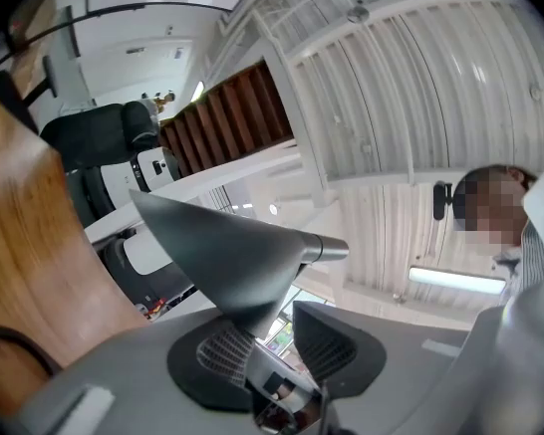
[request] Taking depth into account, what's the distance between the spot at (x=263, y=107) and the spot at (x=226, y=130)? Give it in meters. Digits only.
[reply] 0.662
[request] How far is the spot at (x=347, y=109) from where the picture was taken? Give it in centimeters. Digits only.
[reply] 138.5
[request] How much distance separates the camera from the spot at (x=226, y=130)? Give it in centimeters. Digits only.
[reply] 214.5
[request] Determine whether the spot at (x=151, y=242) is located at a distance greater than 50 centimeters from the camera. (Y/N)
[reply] Y
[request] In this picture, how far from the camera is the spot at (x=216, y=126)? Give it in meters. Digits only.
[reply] 2.163
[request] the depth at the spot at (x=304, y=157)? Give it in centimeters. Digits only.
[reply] 181.5
